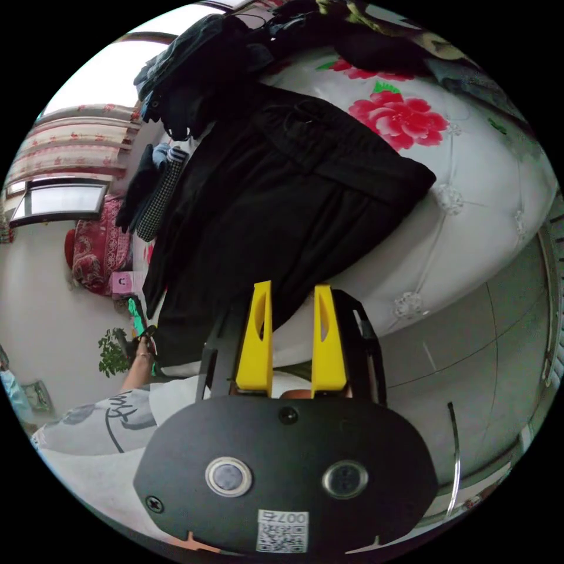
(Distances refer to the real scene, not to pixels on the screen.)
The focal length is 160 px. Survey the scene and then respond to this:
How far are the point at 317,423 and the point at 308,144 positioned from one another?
26.0 centimetres

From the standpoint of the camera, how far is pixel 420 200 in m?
0.121

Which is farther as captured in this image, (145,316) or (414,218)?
(145,316)

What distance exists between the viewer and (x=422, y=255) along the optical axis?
5.09 inches

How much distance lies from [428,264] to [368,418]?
6.40 inches

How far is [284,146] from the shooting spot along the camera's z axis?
18.2 centimetres

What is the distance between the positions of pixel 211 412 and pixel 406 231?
0.675ft

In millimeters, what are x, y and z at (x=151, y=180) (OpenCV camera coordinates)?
(-461, -380, 388)

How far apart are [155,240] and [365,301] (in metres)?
0.881

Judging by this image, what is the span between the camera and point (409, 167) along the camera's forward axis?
0.105 metres

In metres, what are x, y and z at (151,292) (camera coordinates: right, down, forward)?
(-0.624, 0.016, 0.635)

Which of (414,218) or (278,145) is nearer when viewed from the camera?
(414,218)

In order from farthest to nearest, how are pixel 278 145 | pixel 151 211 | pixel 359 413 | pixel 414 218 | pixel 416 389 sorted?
pixel 416 389 > pixel 151 211 > pixel 278 145 > pixel 414 218 > pixel 359 413

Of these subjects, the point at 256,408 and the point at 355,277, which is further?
the point at 355,277

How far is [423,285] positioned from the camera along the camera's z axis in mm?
135

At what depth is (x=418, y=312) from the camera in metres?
0.146

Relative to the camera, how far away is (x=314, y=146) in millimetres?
160

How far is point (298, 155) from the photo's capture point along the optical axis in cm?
17.6

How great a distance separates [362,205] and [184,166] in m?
0.650

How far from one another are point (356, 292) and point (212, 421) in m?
0.177

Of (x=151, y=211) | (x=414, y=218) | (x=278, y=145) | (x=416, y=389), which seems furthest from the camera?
(x=416, y=389)

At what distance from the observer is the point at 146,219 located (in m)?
0.506

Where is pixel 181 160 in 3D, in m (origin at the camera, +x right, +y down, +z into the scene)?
(-0.373, -0.471, 0.428)
